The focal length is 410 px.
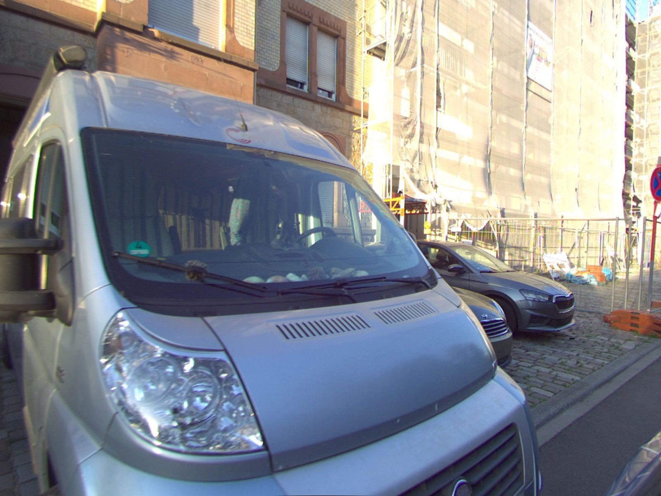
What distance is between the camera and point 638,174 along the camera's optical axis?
30.2m

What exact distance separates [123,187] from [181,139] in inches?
36.1

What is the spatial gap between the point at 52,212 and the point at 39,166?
1.28 m

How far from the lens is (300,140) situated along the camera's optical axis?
2.60 metres

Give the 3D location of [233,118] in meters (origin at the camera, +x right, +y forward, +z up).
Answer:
(-0.57, 2.40, 0.73)

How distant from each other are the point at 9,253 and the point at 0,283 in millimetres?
118

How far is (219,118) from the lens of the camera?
2340 mm

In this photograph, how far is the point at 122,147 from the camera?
197 centimetres

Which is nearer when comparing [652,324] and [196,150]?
[196,150]

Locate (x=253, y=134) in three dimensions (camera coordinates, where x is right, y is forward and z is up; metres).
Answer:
(-0.45, 2.34, 0.63)

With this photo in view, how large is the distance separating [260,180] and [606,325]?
7319 millimetres

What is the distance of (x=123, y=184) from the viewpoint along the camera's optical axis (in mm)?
2679

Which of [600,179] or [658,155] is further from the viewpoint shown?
[658,155]

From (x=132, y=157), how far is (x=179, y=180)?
1.46 m

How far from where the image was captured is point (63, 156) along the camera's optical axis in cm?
215

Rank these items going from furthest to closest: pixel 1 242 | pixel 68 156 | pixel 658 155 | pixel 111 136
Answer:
pixel 658 155
pixel 68 156
pixel 111 136
pixel 1 242

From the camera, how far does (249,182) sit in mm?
3092

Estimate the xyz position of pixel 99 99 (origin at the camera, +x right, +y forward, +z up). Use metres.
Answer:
(-1.12, 1.96, 0.69)

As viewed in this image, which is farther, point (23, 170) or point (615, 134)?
point (615, 134)

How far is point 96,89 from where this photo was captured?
205cm

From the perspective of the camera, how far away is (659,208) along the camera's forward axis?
2411 cm

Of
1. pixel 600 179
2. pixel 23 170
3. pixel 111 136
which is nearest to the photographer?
pixel 111 136

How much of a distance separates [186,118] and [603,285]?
1573 cm
